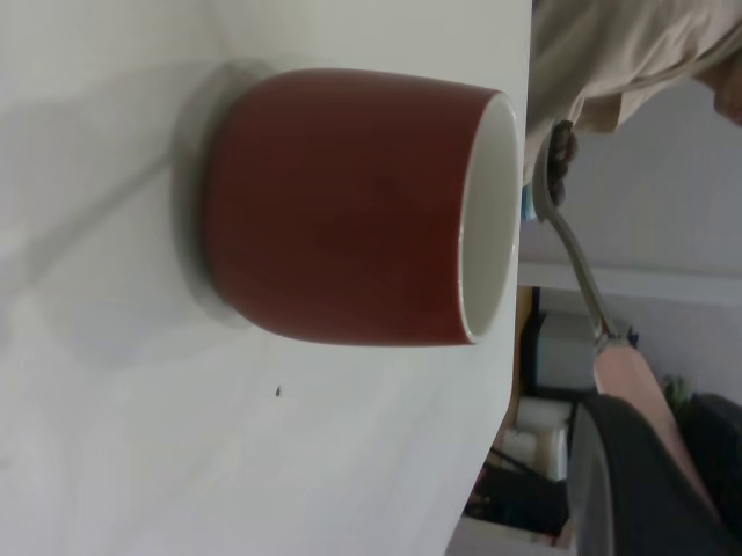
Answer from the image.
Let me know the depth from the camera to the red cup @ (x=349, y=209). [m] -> About 0.196 metres
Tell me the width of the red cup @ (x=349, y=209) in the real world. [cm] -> About 11.4 centimetres
